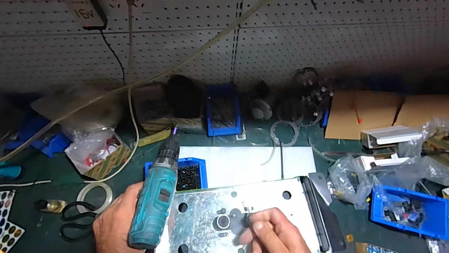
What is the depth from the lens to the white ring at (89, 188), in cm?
65.6
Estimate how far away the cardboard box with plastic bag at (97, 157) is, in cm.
64.9
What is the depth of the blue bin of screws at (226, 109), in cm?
76.8
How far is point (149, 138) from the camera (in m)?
0.726
